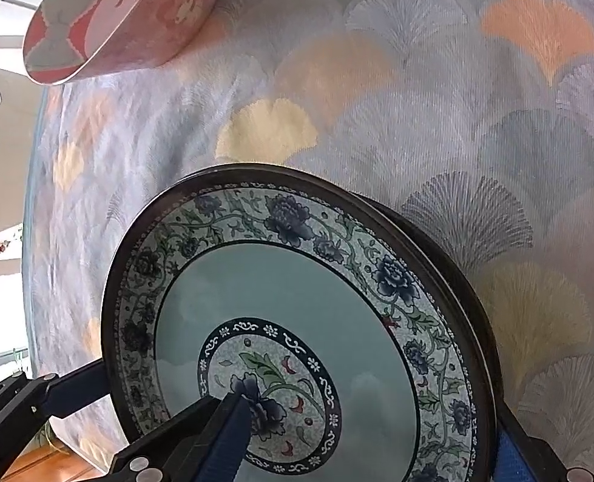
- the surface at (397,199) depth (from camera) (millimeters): 156
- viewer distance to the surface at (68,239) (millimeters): 290
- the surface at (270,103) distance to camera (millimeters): 188
